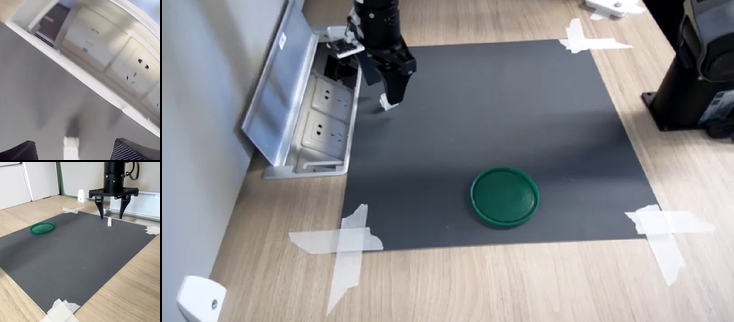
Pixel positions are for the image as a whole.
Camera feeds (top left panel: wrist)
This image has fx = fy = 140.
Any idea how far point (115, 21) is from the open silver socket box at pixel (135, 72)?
Somewhere around 90 mm.

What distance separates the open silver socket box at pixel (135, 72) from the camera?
It's about 212 mm away.

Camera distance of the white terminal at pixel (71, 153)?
The depth is 86 mm.

